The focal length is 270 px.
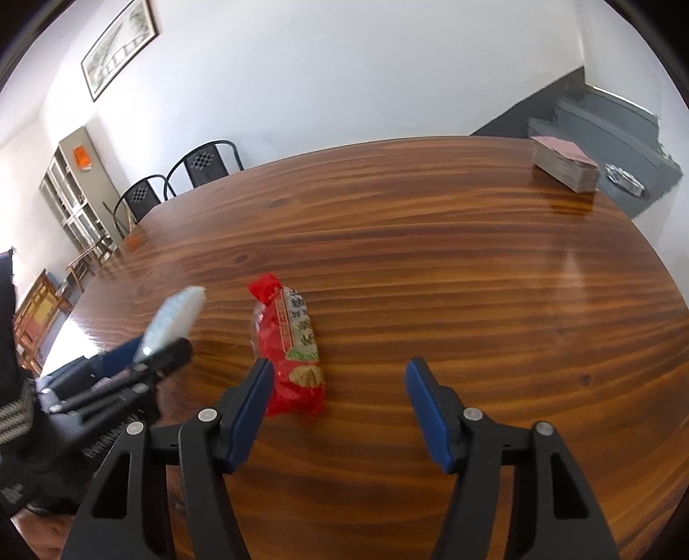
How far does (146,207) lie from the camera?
1703mm

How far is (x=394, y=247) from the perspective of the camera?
219 mm

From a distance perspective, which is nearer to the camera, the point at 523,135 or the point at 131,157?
the point at 523,135

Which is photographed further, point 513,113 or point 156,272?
point 513,113

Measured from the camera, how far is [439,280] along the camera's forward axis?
7.25 inches

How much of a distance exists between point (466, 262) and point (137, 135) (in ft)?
8.60

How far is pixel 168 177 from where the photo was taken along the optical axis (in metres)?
1.36

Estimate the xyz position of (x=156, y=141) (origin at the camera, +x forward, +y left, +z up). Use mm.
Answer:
(1533, 1500, 1264)

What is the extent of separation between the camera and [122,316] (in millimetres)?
263

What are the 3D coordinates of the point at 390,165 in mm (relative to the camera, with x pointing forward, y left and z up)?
(342, -74, 184)

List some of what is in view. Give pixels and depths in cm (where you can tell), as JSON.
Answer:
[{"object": "white packet", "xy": [172, 319], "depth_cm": 15.7}, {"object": "cabinet", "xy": [73, 190]}, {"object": "wooden table", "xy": [431, 267], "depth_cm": 19.4}, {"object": "red snack packet", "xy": [289, 345], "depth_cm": 14.4}]

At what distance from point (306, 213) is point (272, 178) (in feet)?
0.59

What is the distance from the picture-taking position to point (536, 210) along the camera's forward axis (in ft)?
0.70

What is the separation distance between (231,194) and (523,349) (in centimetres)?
46.8

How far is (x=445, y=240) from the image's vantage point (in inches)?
8.32

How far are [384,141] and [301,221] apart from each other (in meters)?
0.28

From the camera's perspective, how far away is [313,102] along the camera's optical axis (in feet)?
4.15

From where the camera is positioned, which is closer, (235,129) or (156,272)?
(156,272)
